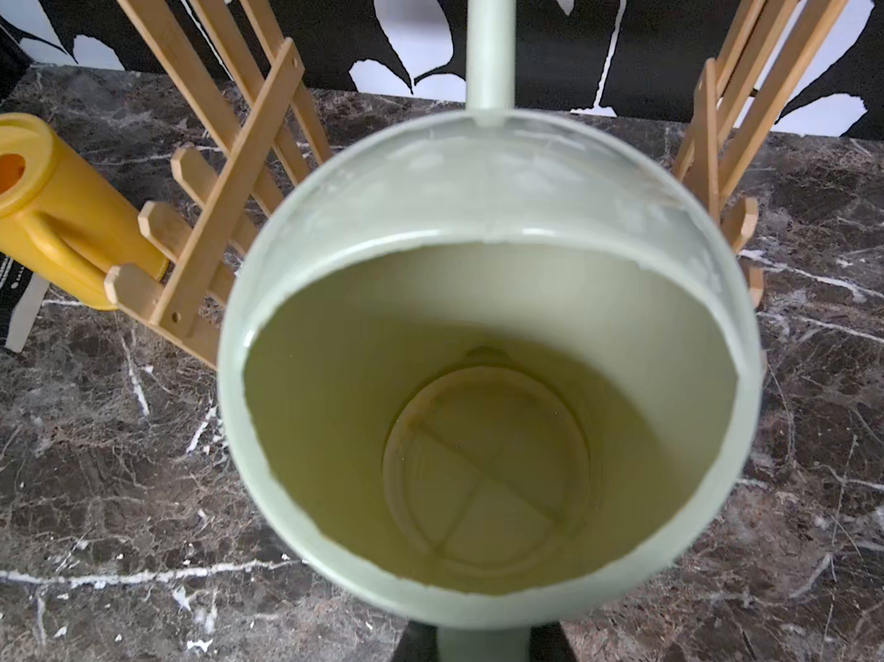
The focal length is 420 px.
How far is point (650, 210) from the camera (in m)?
0.081
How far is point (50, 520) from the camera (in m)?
0.335
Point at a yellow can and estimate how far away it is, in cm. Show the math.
Pixel: (6, 183)
Endpoints: (20, 262), (83, 158)
Span in pixels = sqrt((83 - 20)^2 + (262 - 158)^2) = 122 px
Physical span: about 8.8 cm
Distance = focal length * physical span / span in pixels = 420 * 8.8 / 122 = 30.3 cm
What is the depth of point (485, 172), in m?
0.076
